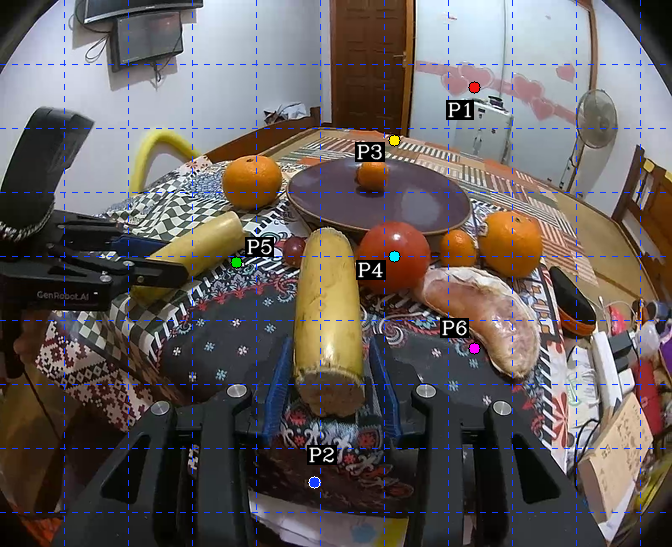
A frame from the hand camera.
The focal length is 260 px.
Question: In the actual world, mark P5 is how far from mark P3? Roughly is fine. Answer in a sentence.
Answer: My estimate is 47 inches.

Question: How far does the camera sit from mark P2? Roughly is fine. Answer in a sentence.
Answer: I'd estimate 5 inches.

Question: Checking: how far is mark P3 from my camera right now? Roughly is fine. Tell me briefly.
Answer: Maybe 44 inches.

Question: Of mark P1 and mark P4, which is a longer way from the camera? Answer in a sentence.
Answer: Mark P1 lies farther out.

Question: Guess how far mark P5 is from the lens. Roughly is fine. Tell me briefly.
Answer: Somewhere near 8 inches.

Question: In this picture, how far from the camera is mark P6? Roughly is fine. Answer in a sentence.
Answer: It's about 6 inches away.

